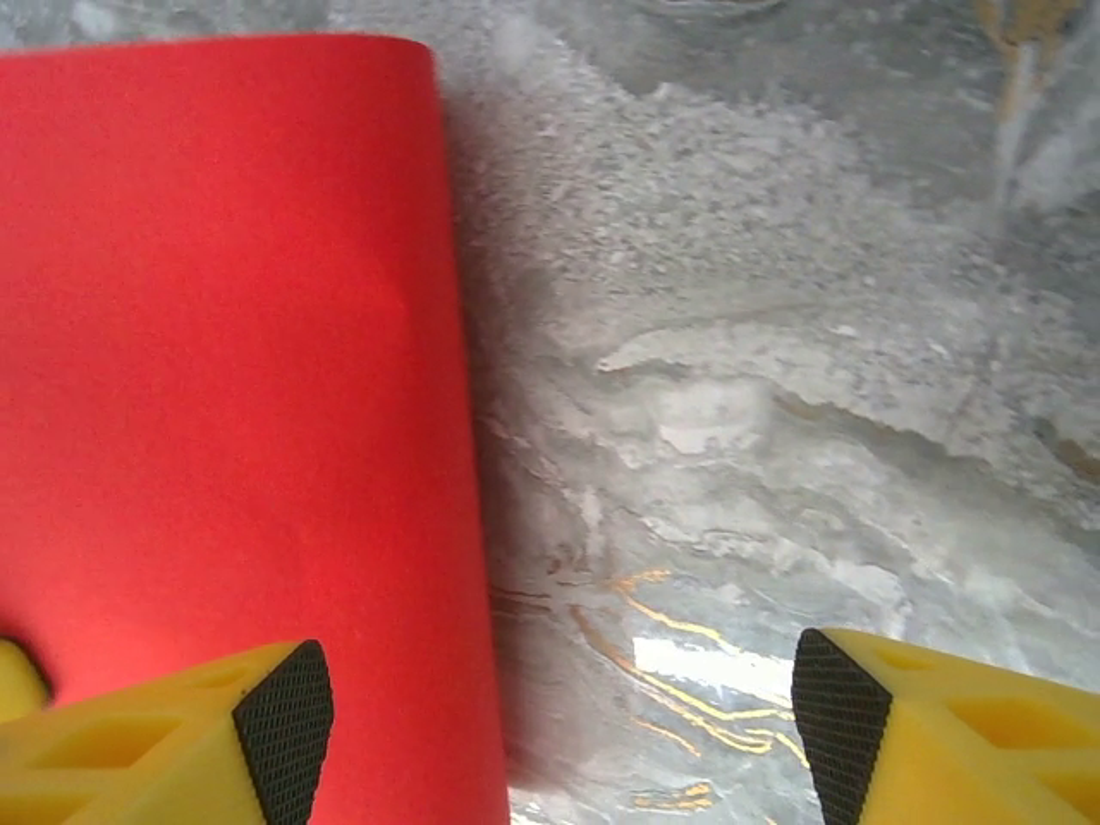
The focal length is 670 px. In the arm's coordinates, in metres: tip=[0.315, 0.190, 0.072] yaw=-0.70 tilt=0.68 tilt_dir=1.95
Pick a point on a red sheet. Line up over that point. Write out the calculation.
Red sheet: at (238, 456)
Spot straight below the gripper: (721, 548)
Offset right in the picture ≈ -0.063 m
Offset up in the picture ≈ 0.025 m
Picture right, in the arm's axes = (cos(yaw), sin(yaw)) = (cos(-0.70), sin(-0.70)) = (0.765, -0.644)
Picture up, in the arm's axes = (-sin(yaw), cos(yaw)) = (0.644, 0.765)
Move = offset right · picture right + offset up · picture up = -0.063 · (0.765, -0.644) + 0.025 · (0.644, 0.765) = (-0.032, 0.060) m
New position = tip + move = (0.315, 0.190) + (-0.032, 0.060) = (0.283, 0.250) m
Length of the move = √((-0.032)² + 0.060²) = 0.068 m
Lined up before the move (within 0.02 m)? 0.068 ≥ 0.02, so no
